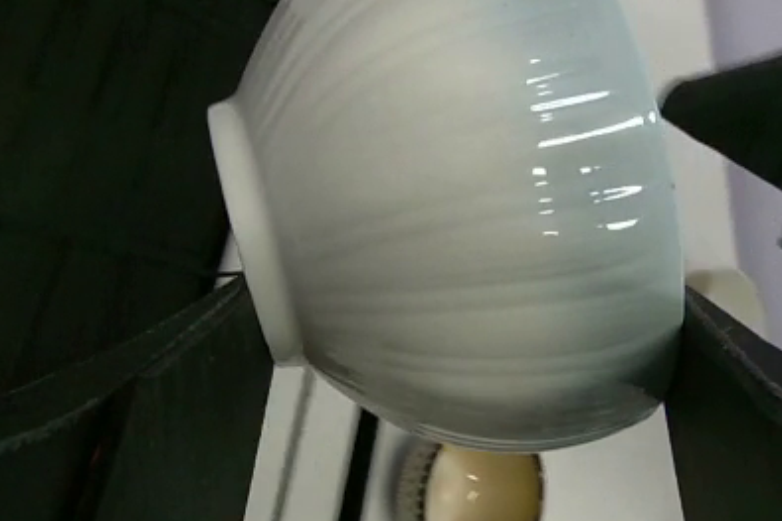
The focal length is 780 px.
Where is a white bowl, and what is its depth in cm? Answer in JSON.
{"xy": [438, 139], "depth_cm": 11.3}
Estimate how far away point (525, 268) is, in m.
0.113
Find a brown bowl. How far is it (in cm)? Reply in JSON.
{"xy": [470, 506], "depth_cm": 54.2}
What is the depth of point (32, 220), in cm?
35.5
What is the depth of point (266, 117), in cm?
12.7
